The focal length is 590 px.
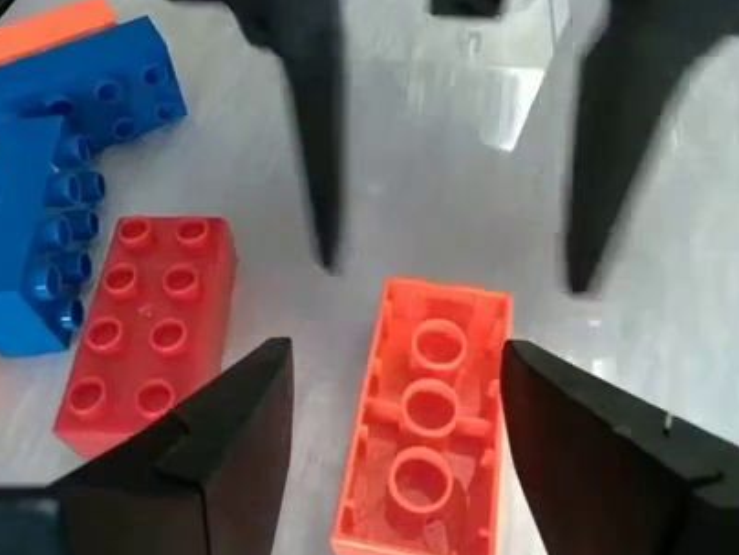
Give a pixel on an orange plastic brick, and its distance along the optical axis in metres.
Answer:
(425, 424), 0.132 metres

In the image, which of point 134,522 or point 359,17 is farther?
point 359,17

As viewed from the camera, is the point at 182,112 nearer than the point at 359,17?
Yes

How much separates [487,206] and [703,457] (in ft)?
0.452

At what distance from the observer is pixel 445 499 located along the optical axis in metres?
0.120

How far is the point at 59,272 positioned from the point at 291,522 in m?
0.089

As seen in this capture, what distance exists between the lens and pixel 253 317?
0.173 meters

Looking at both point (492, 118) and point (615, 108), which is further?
point (492, 118)

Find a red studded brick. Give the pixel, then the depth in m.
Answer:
(147, 332), 0.147 m

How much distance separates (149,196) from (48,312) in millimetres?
60

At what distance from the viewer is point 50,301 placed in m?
0.154

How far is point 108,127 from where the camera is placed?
0.669 ft

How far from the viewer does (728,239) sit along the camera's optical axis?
18.9 centimetres

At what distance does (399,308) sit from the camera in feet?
0.483

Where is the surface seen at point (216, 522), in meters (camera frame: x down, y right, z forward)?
(0.026, -0.016, 0.063)

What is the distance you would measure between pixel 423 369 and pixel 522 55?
6.31 inches

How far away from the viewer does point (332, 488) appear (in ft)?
0.481

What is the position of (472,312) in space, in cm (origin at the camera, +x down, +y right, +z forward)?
(0.8, 2.5, 14.5)

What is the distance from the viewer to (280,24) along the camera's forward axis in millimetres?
124
